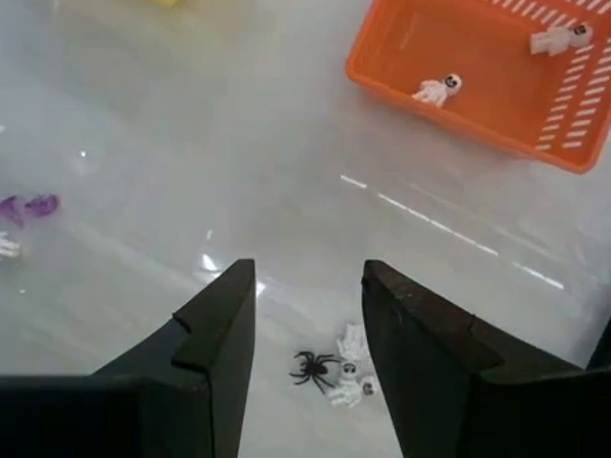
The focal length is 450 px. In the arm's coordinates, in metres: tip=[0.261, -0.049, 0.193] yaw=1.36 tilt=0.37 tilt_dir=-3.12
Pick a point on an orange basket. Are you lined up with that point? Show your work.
Orange basket: at (453, 21)
Going straight down, the gripper lands at: (319, 236)
Error right in the image ≈ 0.093 m
Error up in the image ≈ 0.150 m
Image right, in the arm's axes = (cos(yaw), sin(yaw)) = (cos(1.36), sin(1.36)) = (0.209, 0.978)
Image up, in the arm's axes = (-sin(yaw), cos(yaw)) = (-0.978, 0.209)
Move = error right × image right + error up × image up = 0.093 × (0.209, 0.978) + 0.150 × (-0.978, 0.209) = (-0.127, 0.122) m
New position = tip + move = (0.261, -0.049) + (-0.127, 0.122) = (0.134, 0.073) m
Length of the move = √((-0.127)² + 0.122²) = 0.176 m
Lined up (within 0.02 m)? 0.176 ≥ 0.02, so no
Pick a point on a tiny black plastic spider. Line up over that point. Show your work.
Tiny black plastic spider: at (314, 370)
Going straight down, the gripper lands at: (319, 236)
Error right in the image ≈ -0.003 m
Error up in the image ≈ -0.093 m
Image right, in the arm's axes = (cos(yaw), sin(yaw)) = (cos(1.36), sin(1.36)) = (0.209, 0.978)
Image up, in the arm's axes = (-sin(yaw), cos(yaw)) = (-0.978, 0.209)
Move = error right × image right + error up × image up = -0.003 × (0.209, 0.978) + (-0.093) × (-0.978, 0.209) = (0.090, -0.022) m
New position = tip + move = (0.261, -0.049) + (0.090, -0.022) = (0.351, -0.071) m
Length of the move = √(0.090² + (-0.022)²) = 0.093 m
Already lined up (within 0.02 m)? 0.093 ≥ 0.02, so no
